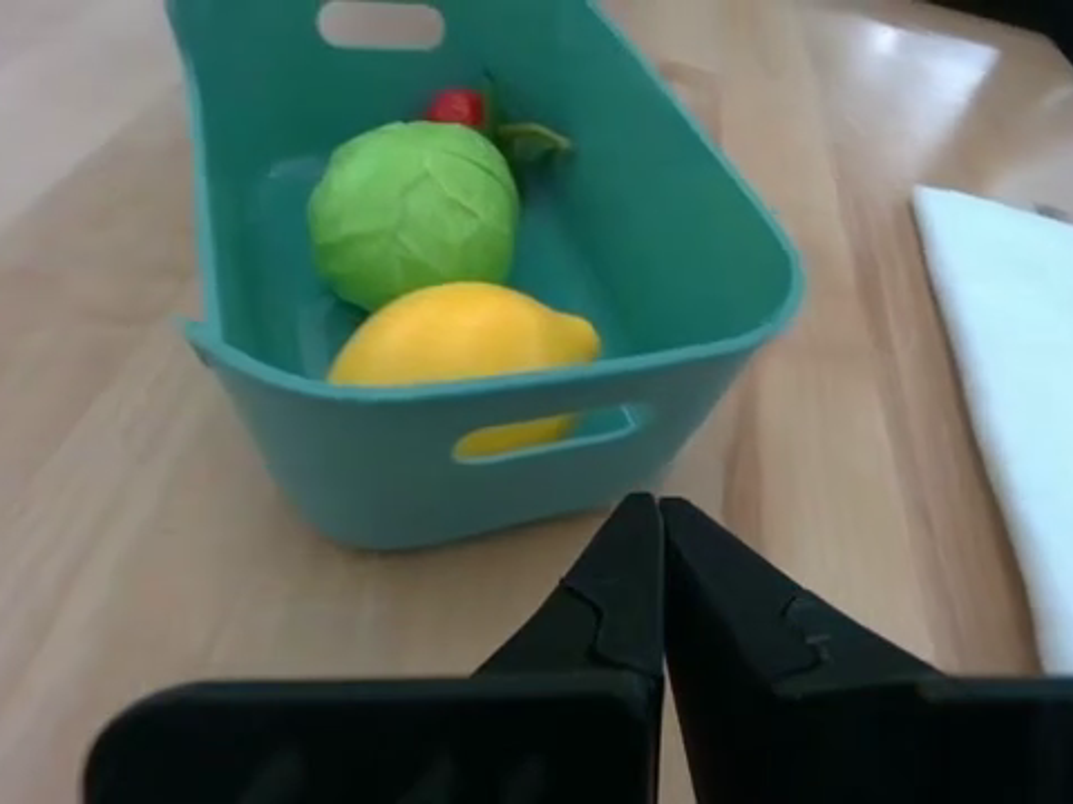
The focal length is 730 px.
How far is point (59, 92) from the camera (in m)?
0.22
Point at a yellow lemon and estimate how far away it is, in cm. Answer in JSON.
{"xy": [466, 331], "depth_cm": 13.2}
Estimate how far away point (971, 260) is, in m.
0.25
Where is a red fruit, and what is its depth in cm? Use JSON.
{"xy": [461, 103], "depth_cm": 20.8}
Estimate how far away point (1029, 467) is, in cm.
17.9
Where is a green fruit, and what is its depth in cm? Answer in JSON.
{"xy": [416, 193], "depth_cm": 16.2}
